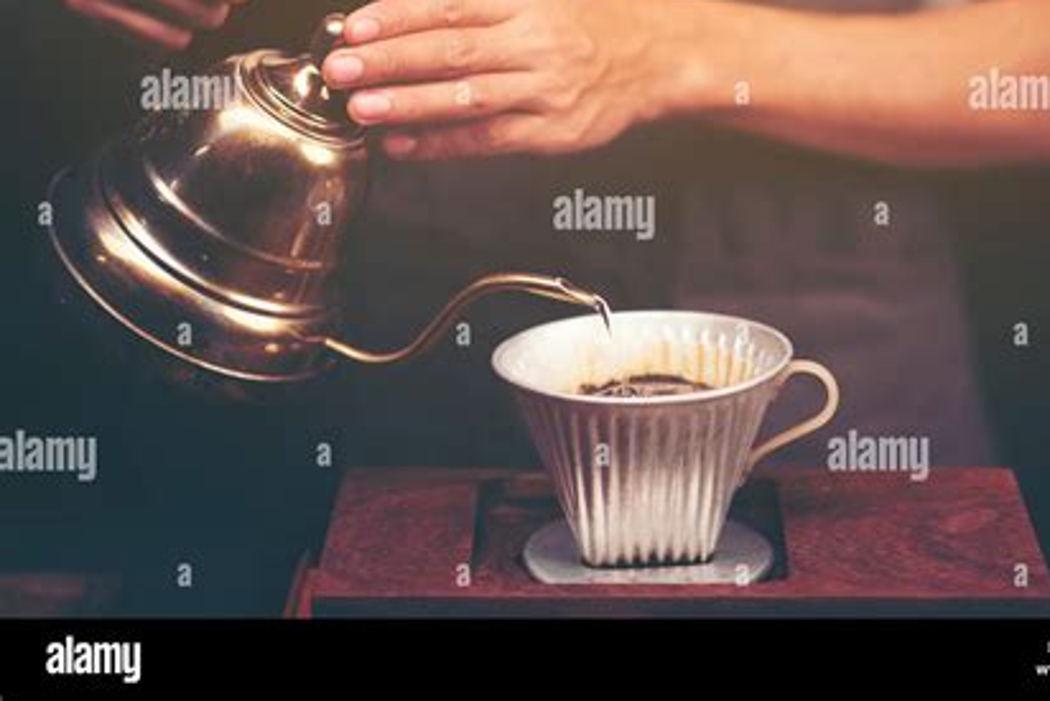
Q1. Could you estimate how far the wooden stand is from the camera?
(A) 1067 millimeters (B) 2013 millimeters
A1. (A)

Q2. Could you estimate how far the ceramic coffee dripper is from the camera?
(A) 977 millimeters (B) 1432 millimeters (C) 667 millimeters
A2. (A)

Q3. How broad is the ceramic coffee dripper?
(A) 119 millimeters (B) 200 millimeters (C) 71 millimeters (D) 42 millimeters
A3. (A)

